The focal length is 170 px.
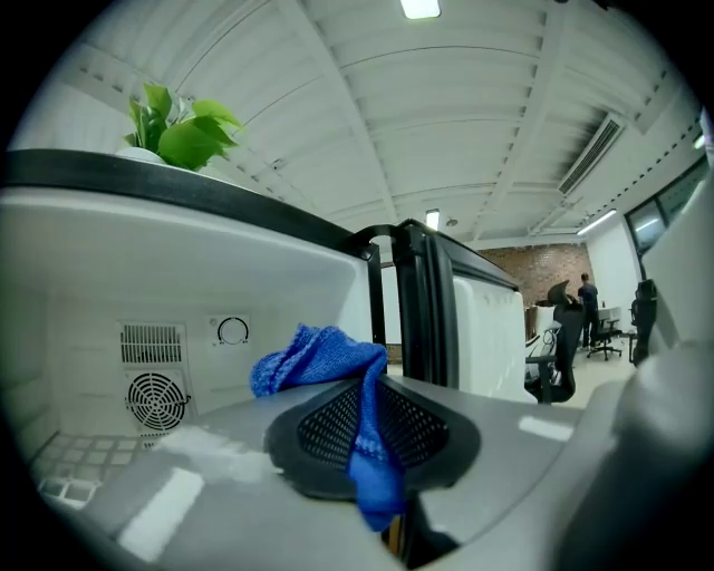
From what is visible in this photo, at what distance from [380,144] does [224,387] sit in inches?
86.01

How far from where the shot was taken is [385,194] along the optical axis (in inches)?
83.58

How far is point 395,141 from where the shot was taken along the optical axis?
1.426 meters

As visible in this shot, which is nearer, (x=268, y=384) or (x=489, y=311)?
(x=268, y=384)

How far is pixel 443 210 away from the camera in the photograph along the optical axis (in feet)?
8.519

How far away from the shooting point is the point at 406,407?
0.072 m

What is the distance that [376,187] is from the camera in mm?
2155

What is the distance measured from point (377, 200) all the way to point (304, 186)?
43.45 inches

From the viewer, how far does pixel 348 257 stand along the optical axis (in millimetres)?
125

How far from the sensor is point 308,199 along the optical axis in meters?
2.311

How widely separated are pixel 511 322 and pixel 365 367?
347mm

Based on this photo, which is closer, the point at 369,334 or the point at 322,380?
the point at 322,380

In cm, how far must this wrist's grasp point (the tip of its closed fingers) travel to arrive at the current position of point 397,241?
9.3

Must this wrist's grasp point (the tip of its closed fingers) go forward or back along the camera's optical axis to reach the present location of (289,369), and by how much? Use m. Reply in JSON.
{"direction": "back", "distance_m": 0.025}

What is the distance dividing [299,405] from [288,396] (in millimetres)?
13

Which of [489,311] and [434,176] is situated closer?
[489,311]

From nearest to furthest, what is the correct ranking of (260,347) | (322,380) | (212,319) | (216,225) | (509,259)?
1. (216,225)
2. (322,380)
3. (212,319)
4. (260,347)
5. (509,259)

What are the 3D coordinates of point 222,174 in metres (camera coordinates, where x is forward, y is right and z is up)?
(1.361, -1.595, 1.324)

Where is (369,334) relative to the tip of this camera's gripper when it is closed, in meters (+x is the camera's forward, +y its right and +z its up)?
(0.021, -0.002, 0.019)

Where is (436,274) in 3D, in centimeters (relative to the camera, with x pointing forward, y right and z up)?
(11.0, 5.1, 1.1)

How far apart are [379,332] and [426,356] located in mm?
44

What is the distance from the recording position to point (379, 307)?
0.141 metres

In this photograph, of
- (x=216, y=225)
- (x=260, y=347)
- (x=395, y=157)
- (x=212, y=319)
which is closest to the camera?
(x=216, y=225)

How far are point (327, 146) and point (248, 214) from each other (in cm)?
207.5

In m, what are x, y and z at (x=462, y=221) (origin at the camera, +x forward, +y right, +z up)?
(2.885, 1.943, 1.355)

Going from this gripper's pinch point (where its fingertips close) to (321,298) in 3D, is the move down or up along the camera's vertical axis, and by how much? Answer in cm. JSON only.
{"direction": "up", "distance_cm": 4.6}

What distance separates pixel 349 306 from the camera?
0.134 meters
